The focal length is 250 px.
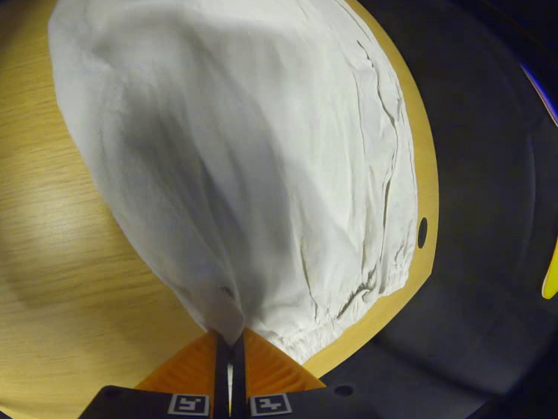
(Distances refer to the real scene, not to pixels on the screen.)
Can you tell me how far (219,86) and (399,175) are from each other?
23.0 cm

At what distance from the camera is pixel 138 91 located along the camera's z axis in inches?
3.51

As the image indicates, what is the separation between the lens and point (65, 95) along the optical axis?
0.066 meters

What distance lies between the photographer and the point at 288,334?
0.493 feet

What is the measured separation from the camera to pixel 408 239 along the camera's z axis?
0.920ft

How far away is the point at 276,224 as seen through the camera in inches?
5.56

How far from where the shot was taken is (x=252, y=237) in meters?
0.132

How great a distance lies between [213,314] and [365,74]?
0.975 ft

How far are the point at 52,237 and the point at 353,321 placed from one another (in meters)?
0.252

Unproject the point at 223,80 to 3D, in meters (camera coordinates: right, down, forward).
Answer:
(-0.027, -0.086, 0.118)

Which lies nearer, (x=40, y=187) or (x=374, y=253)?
(x=40, y=187)

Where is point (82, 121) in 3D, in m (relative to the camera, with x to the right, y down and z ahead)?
(-0.085, -0.049, 0.074)

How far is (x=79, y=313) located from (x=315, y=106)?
8.39 inches

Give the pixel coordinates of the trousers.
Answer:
(231, 145)

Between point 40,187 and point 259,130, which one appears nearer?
point 40,187

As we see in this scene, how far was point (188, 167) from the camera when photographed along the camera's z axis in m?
0.109

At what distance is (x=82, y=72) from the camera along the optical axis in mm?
68
